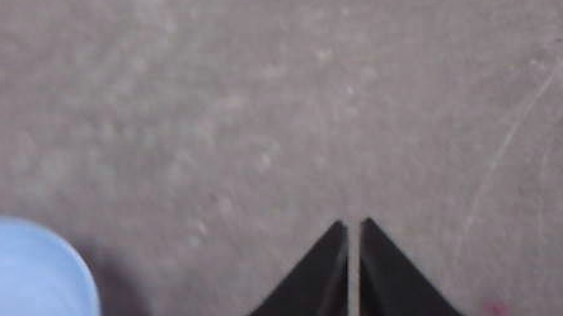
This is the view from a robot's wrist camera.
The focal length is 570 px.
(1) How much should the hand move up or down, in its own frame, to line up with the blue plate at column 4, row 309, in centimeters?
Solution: down: 12.4 centimetres
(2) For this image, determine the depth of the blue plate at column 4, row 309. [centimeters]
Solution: ~28.1 centimetres
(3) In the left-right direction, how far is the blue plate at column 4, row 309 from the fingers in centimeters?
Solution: left: 17.0 centimetres
